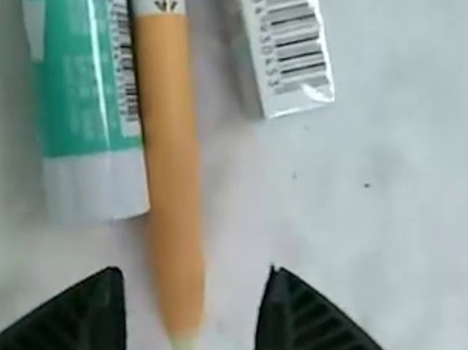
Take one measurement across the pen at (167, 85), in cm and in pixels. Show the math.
True size ≈ 1.2 cm
Endpoints: (139, 88), (192, 83)
Size in the image = √((192 - 139)² + (88 - 83)²) = 53 px
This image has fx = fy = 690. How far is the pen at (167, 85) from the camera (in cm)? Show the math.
Depth = focal length · true size / size in the image = 690 · 1.2 / 53 = 15.6 cm
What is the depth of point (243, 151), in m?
0.161
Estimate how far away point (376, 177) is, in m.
0.163
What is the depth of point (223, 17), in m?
0.157
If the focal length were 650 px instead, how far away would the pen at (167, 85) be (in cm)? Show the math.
Depth = focal length · true size / size in the image = 650 · 1.2 / 53 = 14.7 cm
